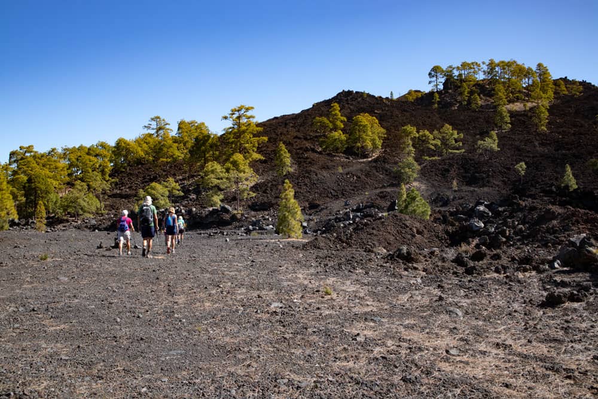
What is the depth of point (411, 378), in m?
4.605
